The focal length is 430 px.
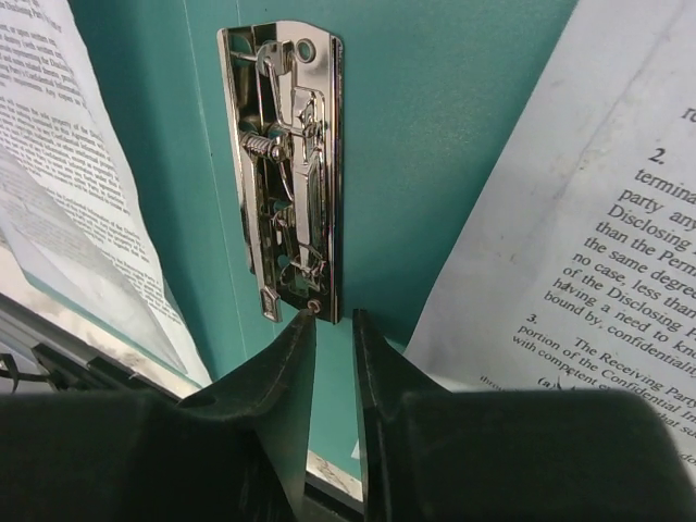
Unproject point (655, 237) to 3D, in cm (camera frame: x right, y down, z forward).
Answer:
(6.8, -0.6, 9.4)

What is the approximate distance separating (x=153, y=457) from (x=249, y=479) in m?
0.026

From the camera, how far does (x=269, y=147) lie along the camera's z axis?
0.427 feet

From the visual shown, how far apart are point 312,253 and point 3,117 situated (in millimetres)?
201

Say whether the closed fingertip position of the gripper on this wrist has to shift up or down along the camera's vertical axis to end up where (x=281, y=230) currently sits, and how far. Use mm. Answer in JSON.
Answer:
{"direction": "up", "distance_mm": 31}

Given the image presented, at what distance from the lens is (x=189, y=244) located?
19.1cm

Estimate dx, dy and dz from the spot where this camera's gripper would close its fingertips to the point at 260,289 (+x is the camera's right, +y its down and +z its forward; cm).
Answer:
(-2.9, -0.9, 1.6)

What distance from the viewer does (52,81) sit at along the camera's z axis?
18.2cm

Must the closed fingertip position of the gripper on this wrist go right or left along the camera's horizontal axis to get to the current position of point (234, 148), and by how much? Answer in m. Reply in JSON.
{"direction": "left", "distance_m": 0.032}

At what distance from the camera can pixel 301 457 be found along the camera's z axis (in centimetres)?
11.9

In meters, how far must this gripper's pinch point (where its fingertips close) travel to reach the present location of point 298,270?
0.022

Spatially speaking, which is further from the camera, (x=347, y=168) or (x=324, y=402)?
(x=324, y=402)

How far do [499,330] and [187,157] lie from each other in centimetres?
12.7

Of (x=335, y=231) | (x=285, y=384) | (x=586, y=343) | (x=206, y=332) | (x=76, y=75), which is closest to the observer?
(x=285, y=384)

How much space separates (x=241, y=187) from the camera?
0.144 metres

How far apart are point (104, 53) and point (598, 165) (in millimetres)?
169

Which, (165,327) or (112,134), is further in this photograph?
(165,327)

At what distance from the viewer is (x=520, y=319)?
0.402ft

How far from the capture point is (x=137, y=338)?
279 millimetres

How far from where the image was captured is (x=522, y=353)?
12.8cm

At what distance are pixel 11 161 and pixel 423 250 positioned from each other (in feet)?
0.834

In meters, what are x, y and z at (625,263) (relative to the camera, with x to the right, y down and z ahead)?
(0.065, 0.000, 0.100)

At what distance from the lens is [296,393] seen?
10.7cm

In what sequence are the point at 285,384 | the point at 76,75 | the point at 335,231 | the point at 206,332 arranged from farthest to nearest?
the point at 206,332, the point at 76,75, the point at 335,231, the point at 285,384

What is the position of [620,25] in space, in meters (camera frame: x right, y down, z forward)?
(0.050, -0.044, 0.079)

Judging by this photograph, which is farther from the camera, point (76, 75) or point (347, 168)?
point (76, 75)

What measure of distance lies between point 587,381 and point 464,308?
0.040 m
